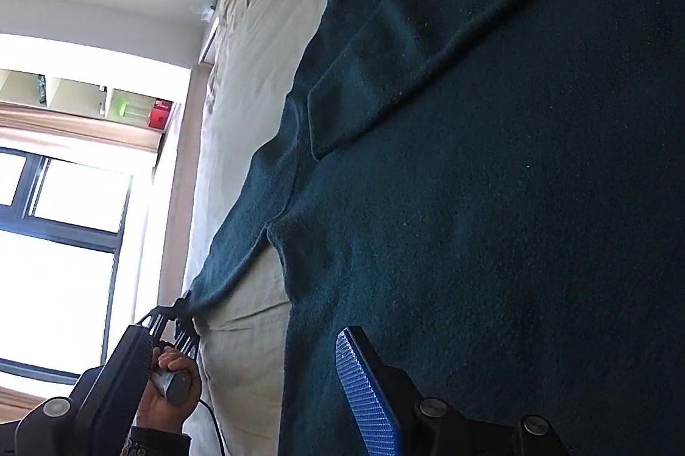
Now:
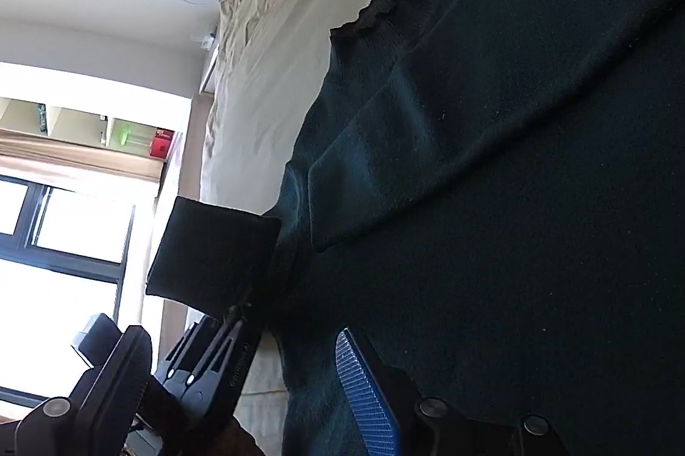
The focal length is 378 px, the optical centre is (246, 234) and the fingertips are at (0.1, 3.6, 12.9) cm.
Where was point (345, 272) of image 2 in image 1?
[343, 170]
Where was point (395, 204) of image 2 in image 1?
[387, 100]
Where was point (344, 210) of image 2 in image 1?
[342, 117]
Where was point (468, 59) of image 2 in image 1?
out of view
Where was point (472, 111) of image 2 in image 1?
[449, 15]
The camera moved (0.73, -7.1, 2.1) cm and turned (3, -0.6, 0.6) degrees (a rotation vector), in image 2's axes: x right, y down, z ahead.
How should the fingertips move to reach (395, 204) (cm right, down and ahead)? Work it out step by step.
Same point in image 1: (387, 100)
Lens distortion: too large to triangulate
Depth by eye ≈ 25.3 cm
Right of the camera ≈ 10.6 cm
Down from the camera ≈ -2.1 cm
From the fingertips = (right, down, depth) - fingertips = (10.6, -2.1, 25.3) - (0.1, 3.6, 12.9) = (10.5, -5.7, 12.4) cm
Would closing now pinch that exact spot? no
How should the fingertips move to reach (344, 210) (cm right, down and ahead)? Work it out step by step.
Same point in image 1: (342, 117)
Lens distortion: too large to triangulate
Depth by eye ≈ 31.6 cm
Right of the camera ≈ 8.4 cm
Down from the camera ≈ -2.1 cm
From the fingertips = (right, down, depth) - fingertips = (8.4, -2.1, 31.6) - (0.1, 3.6, 12.9) = (8.3, -5.7, 18.7) cm
Would closing now pinch that exact spot? no
